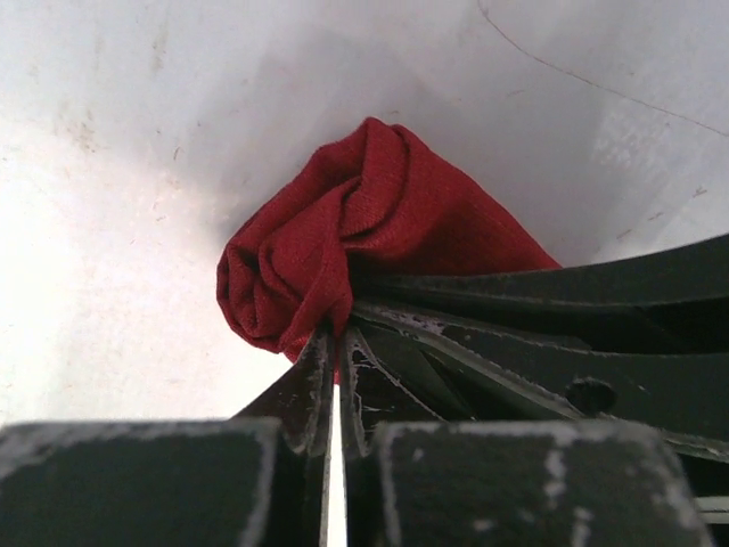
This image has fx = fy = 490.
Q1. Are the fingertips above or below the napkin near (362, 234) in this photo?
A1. The fingertips appear below the napkin near (362, 234) in the photo.

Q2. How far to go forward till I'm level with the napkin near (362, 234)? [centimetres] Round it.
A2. 1 centimeter.

